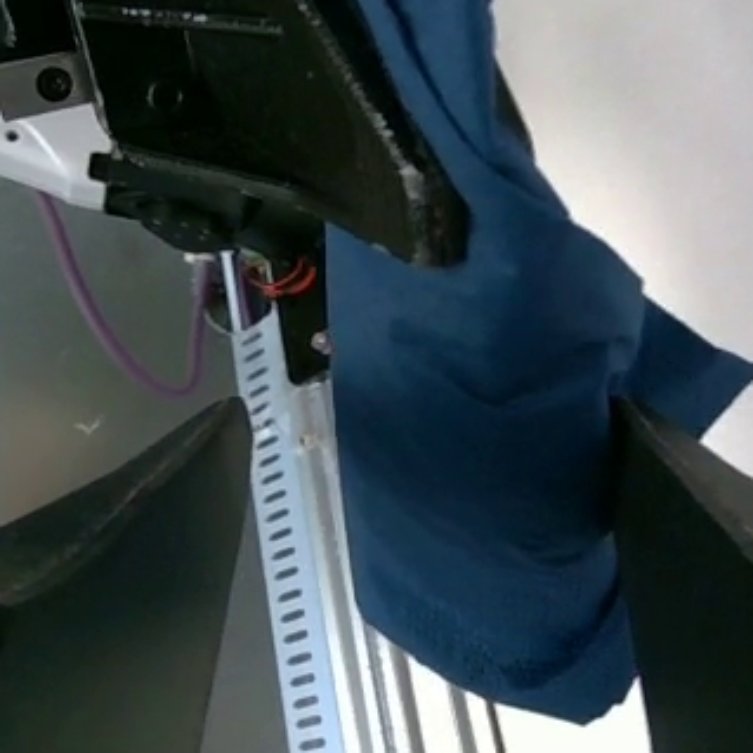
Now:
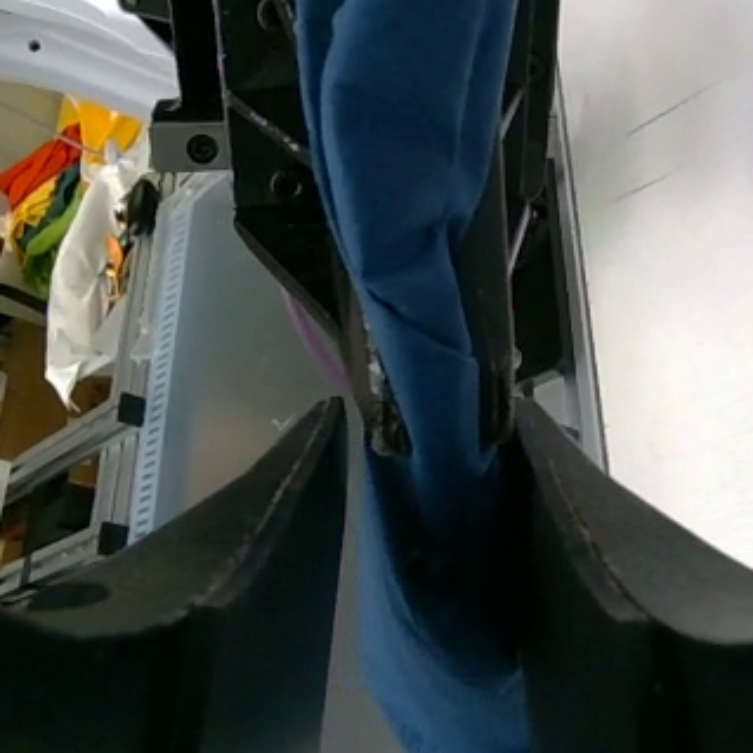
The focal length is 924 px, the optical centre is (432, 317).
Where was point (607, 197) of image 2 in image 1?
hidden
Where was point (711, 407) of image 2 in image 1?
hidden
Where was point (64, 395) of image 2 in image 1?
out of view
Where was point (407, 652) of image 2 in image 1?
moved
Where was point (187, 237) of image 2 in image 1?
out of view
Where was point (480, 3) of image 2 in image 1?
moved
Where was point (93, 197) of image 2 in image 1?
out of view
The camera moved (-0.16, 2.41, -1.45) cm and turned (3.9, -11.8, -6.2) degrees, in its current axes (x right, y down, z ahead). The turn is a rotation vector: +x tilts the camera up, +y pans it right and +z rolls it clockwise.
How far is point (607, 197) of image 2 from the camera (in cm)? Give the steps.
Same point in image 1: hidden, so can't triangulate
Estimated depth ≈ 53.4 cm
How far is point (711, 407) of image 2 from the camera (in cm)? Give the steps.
Same point in image 1: hidden, so can't triangulate
Estimated depth ≈ 43.8 cm
